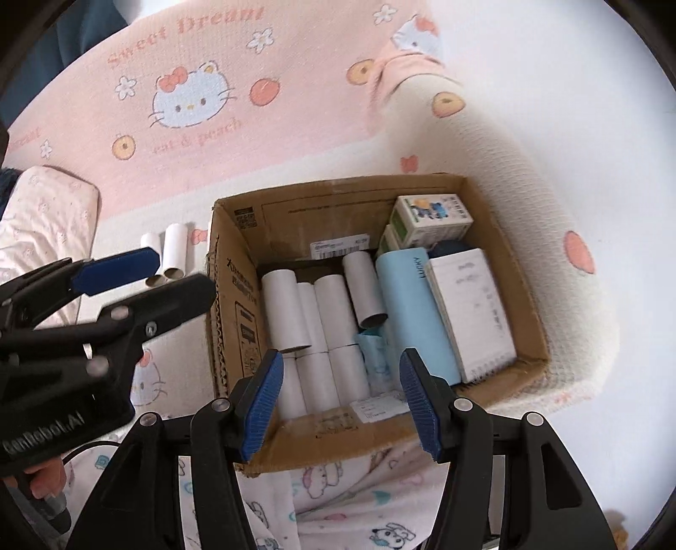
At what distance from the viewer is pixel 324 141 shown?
16.88 inches

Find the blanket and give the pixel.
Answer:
[296,140]

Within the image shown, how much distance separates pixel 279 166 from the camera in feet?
1.409

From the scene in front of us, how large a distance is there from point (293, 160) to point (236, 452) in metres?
0.461

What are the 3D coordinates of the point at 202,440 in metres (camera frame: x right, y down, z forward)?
(-0.041, 0.046, 0.060)

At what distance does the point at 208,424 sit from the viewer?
2.65 inches

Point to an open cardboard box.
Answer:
[338,199]

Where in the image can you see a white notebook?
[473, 313]

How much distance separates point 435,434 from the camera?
0.226 feet

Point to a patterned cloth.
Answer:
(338, 499)

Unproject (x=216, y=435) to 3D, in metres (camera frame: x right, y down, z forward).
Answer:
(-0.037, 0.046, 0.064)

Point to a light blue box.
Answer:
[406, 305]

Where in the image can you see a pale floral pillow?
[47, 220]

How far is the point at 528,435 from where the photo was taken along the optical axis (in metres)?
0.057

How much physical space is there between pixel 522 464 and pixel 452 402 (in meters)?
0.035

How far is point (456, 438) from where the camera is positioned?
6.5 cm

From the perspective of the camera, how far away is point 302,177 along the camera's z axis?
16.26 inches

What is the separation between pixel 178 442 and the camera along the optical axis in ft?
0.211
